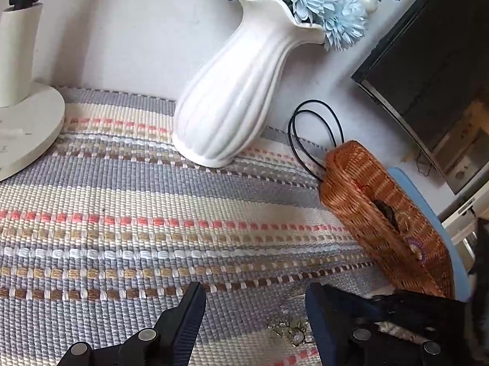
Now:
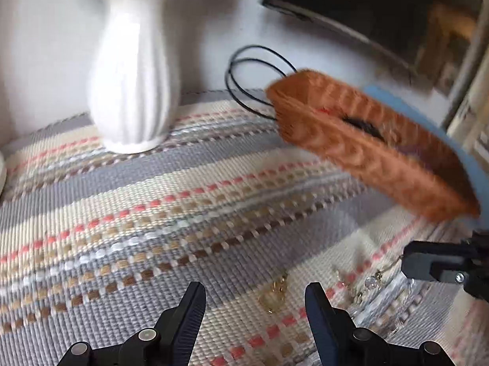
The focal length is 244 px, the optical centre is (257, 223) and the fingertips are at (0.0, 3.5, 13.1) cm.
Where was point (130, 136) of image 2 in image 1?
[209, 148]
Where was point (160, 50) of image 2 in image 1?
[272, 85]
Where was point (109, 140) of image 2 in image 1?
[183, 141]
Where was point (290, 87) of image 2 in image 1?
[343, 157]
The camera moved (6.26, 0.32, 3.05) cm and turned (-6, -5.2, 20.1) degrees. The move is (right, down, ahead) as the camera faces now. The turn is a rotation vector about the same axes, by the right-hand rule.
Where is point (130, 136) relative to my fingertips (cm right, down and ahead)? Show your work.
In image 1: (209, 148)
Lens distortion: too large to triangulate
Depth: about 19.1 cm
Right of the camera: about -11.5 cm
Down from the camera: about -8.0 cm
From the fingertips = (right, down, depth) - fingertips = (-11.5, -8.0, 19.1) - (0.0, 3.5, 13.1) = (-11.5, -11.5, 6.0) cm
Between the fingers? no
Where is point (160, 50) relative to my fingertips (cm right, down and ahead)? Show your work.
In image 1: (272, 85)
Lens distortion: too large to triangulate
Depth: about 15.1 cm
Right of the camera: about -7.9 cm
Down from the camera: about -14.2 cm
From the fingertips = (right, down, depth) - fingertips = (-7.9, -14.2, 15.1) - (0.0, 3.5, 13.1) = (-7.9, -17.7, 2.0) cm
Between the fingers? no
